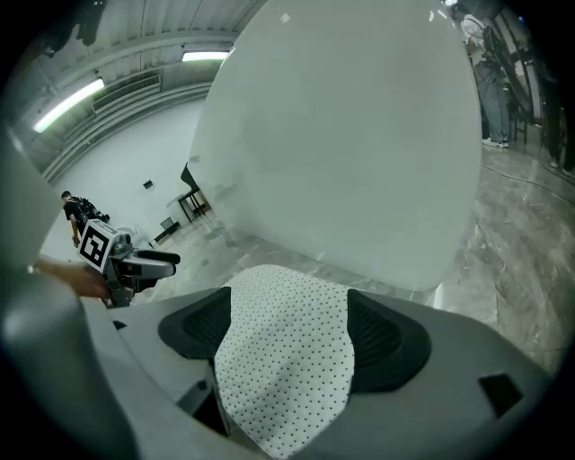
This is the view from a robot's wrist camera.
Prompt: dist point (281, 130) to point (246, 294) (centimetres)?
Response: I'd say 44.0 cm.

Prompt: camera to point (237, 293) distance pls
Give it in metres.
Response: The depth is 0.404 m.

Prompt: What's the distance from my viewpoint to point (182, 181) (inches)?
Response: Roughly 90.5 in.

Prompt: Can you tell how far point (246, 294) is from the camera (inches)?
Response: About 15.3 in from the camera.

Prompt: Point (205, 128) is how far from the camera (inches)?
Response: Maybe 14.8 in.

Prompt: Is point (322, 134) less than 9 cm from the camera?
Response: No.

